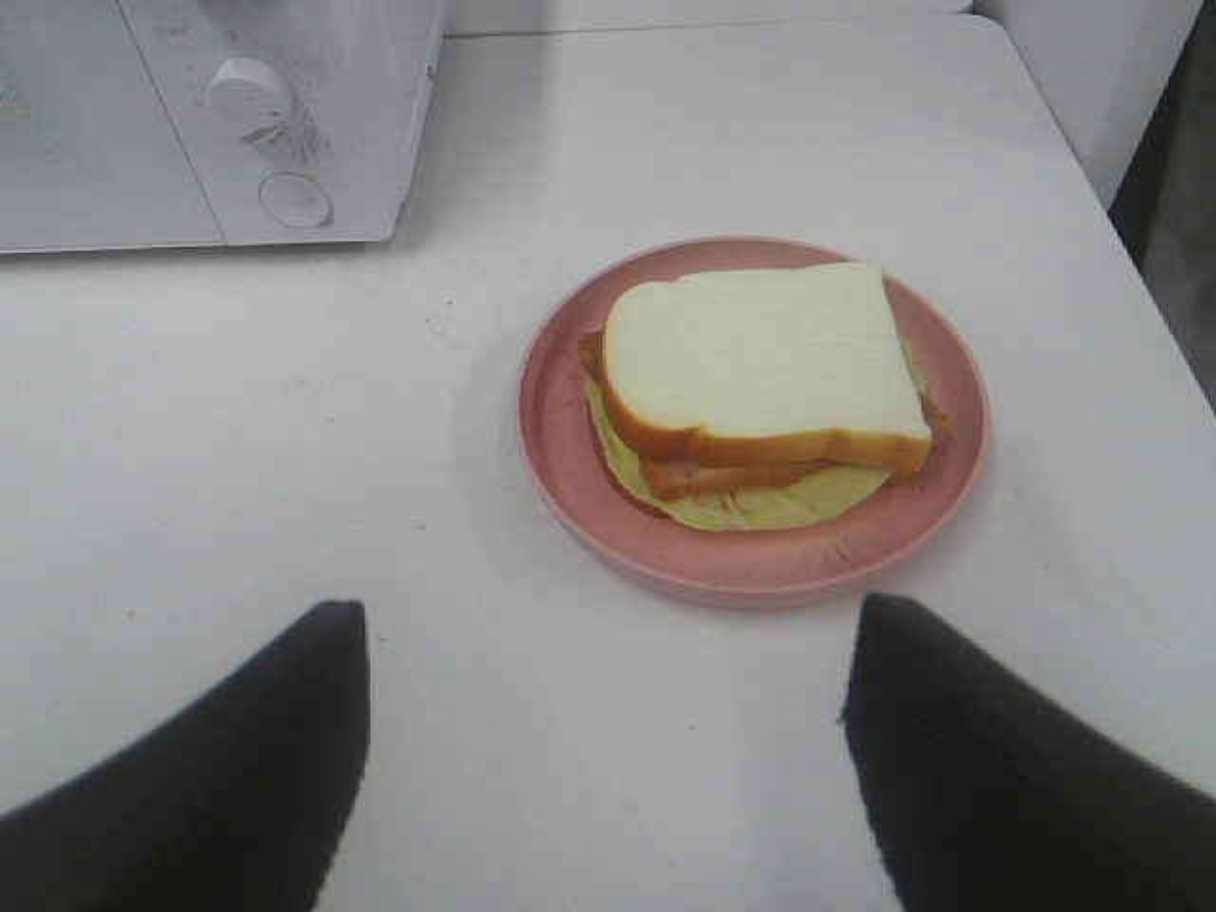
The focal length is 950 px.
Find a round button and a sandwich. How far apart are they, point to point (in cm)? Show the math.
Round button: at (293, 200), depth ≈ 50.2 cm
Sandwich: at (757, 403), depth ≈ 39.1 cm
Offset in the image plane ≈ 25.1 cm
Depth offset = 50.2 - 39.1 = 11.1 cm
Distance = sqrt(offset in the image plane^2 + depth offset^2) = sqrt(25.1^2 + 11.1^2) = 27.4 cm
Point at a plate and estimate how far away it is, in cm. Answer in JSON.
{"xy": [829, 559], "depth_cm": 39.2}
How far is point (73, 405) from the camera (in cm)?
48.0
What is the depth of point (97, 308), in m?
0.526
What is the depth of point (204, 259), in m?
0.548
